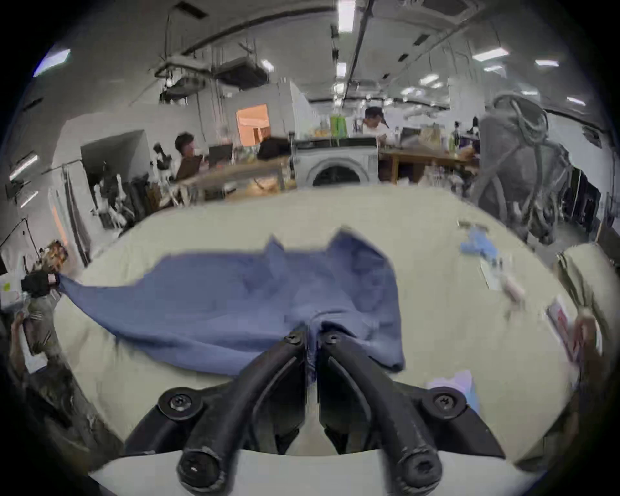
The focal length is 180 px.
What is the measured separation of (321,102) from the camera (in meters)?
6.06

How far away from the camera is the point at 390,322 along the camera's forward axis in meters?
0.21

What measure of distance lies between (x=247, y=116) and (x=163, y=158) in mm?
3604

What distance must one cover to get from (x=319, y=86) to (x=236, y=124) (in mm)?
3852

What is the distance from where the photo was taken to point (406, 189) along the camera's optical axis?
0.83 meters

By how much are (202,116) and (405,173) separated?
616.1cm

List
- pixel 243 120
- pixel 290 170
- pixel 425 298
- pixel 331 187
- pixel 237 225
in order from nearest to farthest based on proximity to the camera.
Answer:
pixel 425 298 → pixel 237 225 → pixel 331 187 → pixel 290 170 → pixel 243 120

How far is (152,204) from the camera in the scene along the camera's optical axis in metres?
3.40

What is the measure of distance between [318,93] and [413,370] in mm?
8654

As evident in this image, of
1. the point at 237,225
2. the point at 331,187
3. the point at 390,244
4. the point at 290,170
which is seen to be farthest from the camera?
the point at 290,170

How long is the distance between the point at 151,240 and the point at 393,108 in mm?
8609

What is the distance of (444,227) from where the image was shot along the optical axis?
1.508 feet

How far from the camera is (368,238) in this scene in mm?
452

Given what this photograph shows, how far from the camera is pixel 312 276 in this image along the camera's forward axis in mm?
316

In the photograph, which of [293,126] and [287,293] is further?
[293,126]

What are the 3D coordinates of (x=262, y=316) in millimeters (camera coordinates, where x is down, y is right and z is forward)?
(96, -66, 241)

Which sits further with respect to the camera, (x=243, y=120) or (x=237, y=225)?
(x=243, y=120)

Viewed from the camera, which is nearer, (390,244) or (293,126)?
(390,244)

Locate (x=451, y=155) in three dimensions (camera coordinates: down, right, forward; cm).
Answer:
(-69.8, 106.3, 99.4)

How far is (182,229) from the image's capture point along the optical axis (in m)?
0.67

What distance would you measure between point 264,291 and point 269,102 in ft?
21.38

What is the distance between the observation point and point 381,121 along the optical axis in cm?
161.9

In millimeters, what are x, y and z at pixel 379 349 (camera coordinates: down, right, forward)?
(114, 78, 177)
